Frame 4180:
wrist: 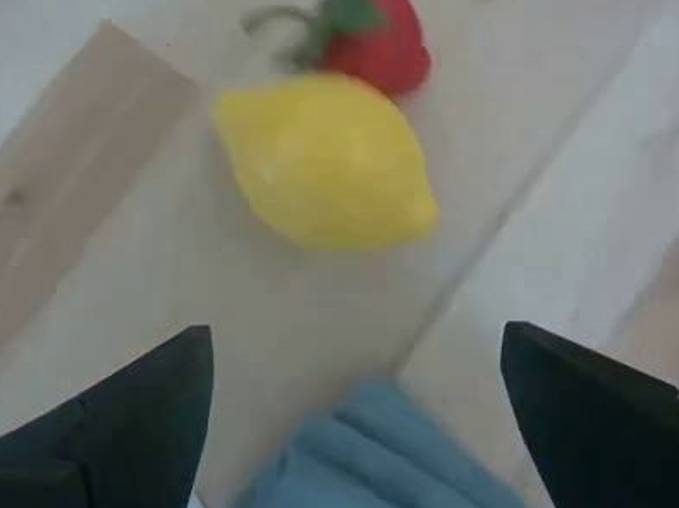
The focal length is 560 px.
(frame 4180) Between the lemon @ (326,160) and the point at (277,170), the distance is 1.1 centimetres.
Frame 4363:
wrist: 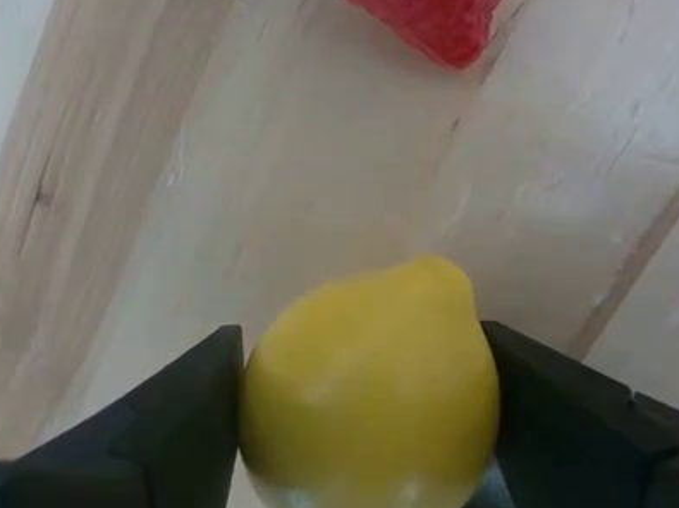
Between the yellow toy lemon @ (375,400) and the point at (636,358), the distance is 6.1 centimetres.
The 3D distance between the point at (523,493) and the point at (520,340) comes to 2.4 centimetres.
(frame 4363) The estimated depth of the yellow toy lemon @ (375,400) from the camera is 8.2 centimetres.
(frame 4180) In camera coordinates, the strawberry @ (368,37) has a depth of 14.0 centimetres.
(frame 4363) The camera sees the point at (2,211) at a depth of 12.6 centimetres.
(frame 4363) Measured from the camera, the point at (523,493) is 8.8 centimetres away.
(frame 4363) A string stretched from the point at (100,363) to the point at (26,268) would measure 2.9 centimetres.
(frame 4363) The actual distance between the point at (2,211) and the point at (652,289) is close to 14.1 centimetres.
